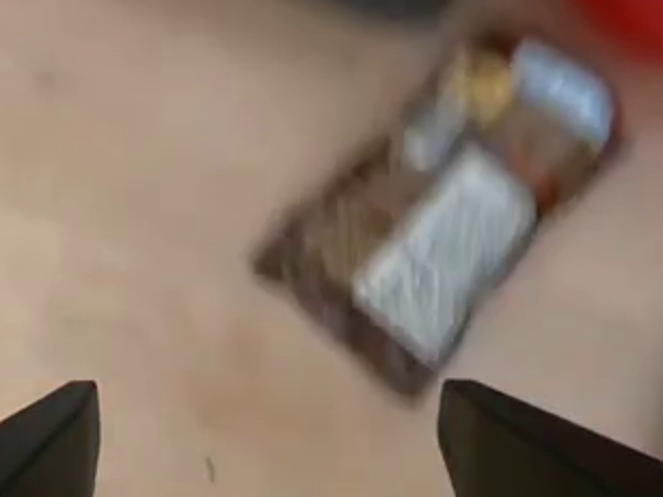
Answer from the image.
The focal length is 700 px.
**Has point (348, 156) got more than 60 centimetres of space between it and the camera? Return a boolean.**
false

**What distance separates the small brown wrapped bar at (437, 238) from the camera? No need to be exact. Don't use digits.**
twenty-five centimetres

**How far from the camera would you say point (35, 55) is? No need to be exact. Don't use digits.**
twenty-six centimetres

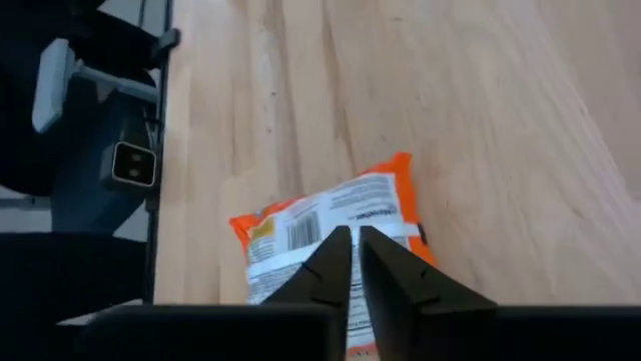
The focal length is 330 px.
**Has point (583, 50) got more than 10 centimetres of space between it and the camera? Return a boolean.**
true

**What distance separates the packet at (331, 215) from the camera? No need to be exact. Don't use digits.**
twenty centimetres

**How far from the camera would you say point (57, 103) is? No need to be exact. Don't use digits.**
seventy-seven centimetres

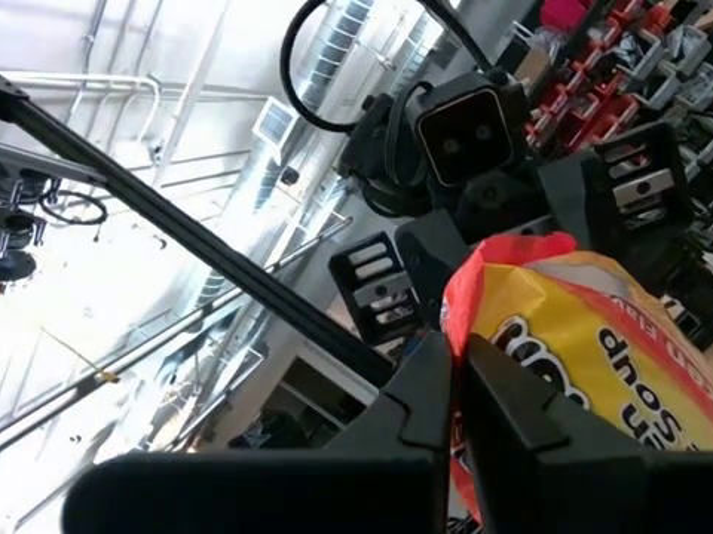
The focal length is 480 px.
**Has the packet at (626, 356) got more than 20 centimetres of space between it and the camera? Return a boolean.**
false

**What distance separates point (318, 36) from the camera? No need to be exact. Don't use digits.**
three hundred seventy-two centimetres

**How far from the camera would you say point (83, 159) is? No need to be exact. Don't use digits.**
seventy-five centimetres

